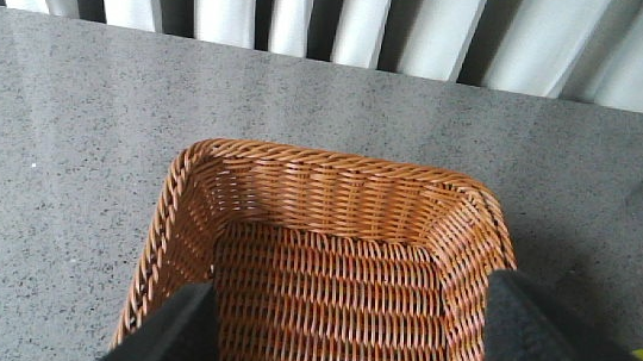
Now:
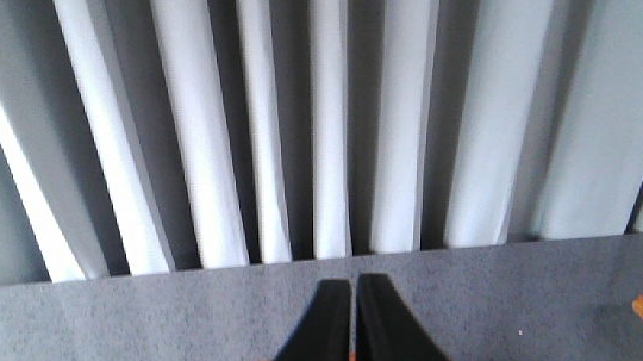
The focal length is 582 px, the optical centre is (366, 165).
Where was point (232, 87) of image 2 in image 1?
out of view
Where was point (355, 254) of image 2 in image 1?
[380, 69]
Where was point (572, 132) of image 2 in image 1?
out of view
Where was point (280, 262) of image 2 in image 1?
[290, 56]
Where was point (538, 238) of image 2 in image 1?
[594, 103]
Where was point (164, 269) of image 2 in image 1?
[149, 28]
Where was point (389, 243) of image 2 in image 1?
[423, 68]
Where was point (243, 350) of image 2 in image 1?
[232, 136]
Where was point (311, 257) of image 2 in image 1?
[327, 60]
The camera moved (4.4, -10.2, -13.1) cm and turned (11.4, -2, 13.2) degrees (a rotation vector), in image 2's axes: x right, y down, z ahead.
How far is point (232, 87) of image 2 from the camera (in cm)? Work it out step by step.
In image 1: out of view, so can't triangulate
Depth ≈ 65.5 cm
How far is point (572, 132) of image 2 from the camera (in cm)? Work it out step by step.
In image 1: out of view, so can't triangulate
Depth ≈ 73.9 cm
